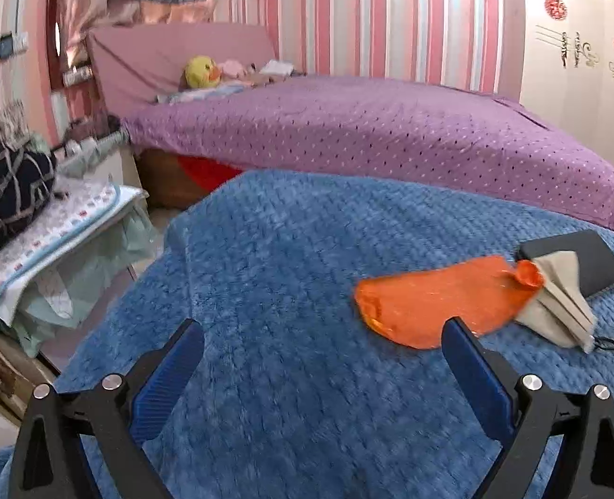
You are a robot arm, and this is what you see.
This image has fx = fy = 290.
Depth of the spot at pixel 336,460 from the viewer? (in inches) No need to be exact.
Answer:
5 in
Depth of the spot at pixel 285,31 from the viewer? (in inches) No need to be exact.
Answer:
89 in
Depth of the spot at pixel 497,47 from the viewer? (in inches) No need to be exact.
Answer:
67 in
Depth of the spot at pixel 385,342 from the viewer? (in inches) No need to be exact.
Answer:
7 in
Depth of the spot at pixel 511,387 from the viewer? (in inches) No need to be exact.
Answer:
2 in
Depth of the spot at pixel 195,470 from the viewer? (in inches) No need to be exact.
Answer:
5 in
